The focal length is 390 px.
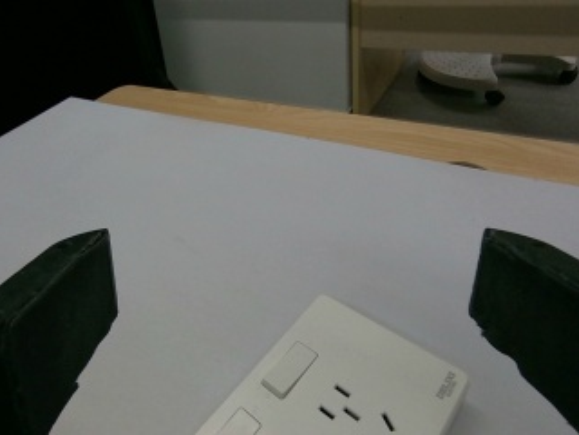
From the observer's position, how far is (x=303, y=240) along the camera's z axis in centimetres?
29.9

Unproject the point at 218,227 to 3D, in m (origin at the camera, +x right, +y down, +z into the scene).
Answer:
(-0.059, 0.008, 0.319)

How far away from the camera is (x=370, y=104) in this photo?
64.58 inches

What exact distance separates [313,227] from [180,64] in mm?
1628

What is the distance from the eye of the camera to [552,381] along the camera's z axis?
0.256 ft

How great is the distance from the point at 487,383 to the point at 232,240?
0.188 meters

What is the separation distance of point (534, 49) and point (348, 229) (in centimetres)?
119.3

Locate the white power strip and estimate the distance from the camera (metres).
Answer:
[346,385], 0.190 metres

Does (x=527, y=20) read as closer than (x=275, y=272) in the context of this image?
No

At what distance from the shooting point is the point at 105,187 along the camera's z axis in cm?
38.1

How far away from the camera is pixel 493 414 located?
0.198 meters

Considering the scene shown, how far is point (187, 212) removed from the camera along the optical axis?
1.111 feet

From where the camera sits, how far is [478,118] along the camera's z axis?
61.03 inches

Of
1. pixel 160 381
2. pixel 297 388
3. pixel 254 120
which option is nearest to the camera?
pixel 297 388

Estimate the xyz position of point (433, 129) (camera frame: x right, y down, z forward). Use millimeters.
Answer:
(152, -94, 433)

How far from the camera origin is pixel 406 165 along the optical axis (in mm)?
356

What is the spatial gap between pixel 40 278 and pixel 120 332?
8.14 inches

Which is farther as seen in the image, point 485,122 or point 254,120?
point 485,122
